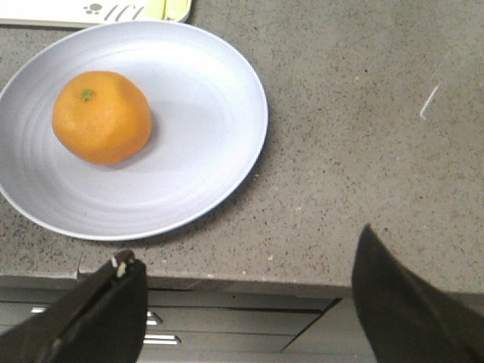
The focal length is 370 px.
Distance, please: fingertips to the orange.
approx. 20.0 cm

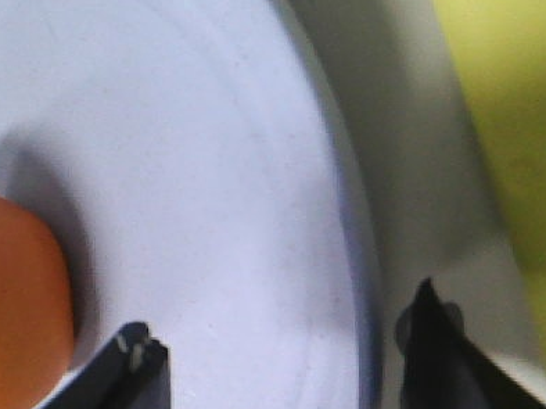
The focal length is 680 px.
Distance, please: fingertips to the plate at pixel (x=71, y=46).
approx. 11.9 cm

